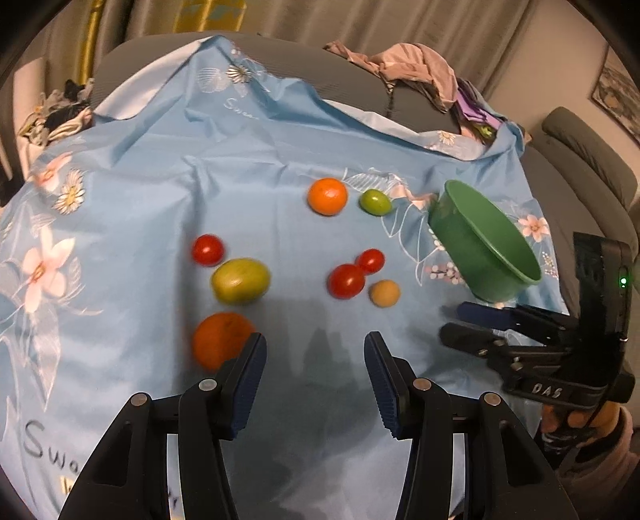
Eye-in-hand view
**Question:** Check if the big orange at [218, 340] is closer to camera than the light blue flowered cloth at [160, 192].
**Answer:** Yes.

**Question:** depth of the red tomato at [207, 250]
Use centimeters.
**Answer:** Roughly 18.4 centimeters.

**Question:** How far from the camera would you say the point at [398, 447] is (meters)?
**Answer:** 0.142 meters from the camera.

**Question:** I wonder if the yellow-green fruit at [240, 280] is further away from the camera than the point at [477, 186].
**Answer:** No.

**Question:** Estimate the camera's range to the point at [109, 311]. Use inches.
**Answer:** 5.4 inches, roughly.

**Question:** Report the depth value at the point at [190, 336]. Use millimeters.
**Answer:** I'd estimate 137 millimeters.

